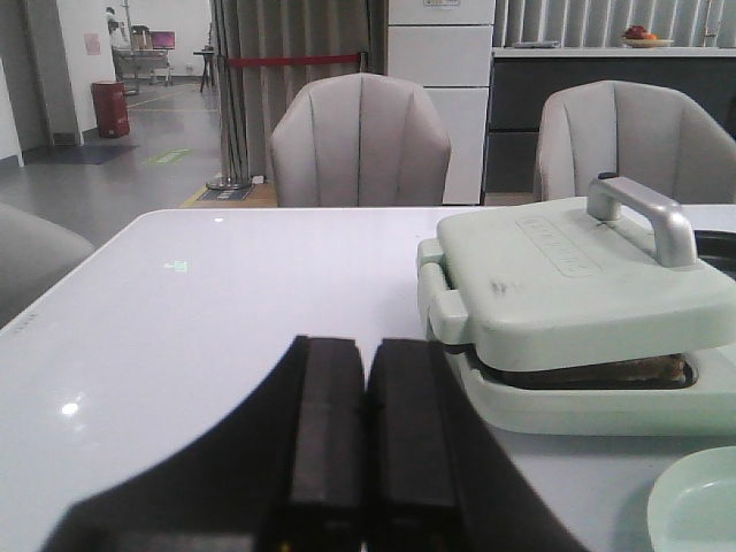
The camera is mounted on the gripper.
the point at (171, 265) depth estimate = 27.9 inches.
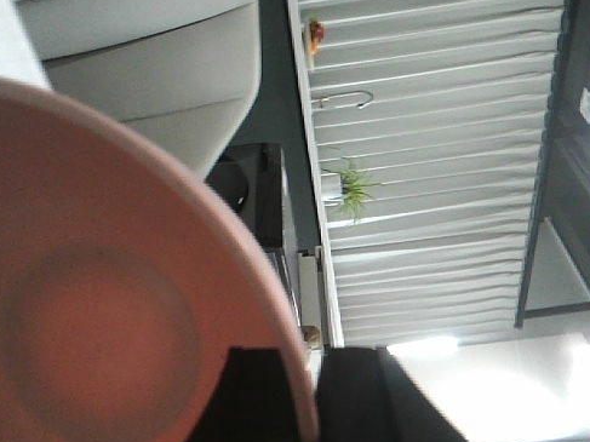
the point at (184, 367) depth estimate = 6.3 inches.
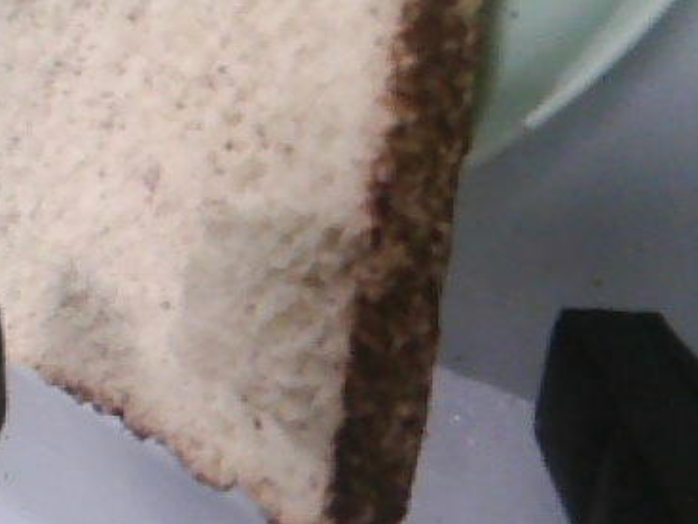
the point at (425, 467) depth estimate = 6.7 inches.
